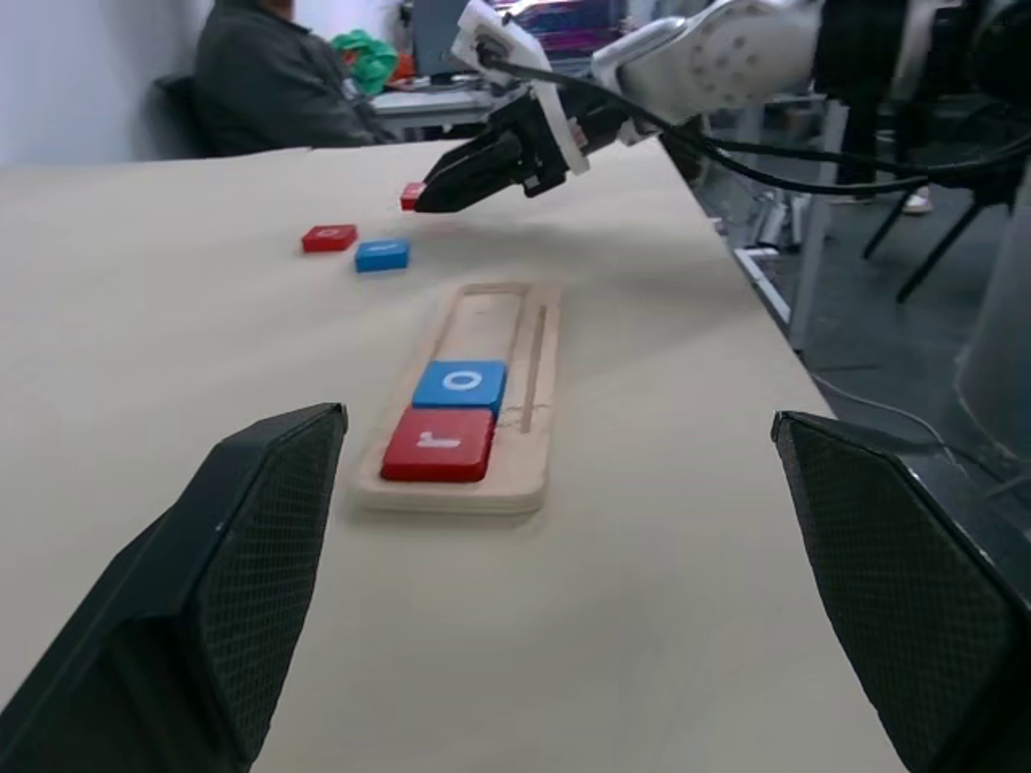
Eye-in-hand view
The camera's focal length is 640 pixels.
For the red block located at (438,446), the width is 1.2 inches.
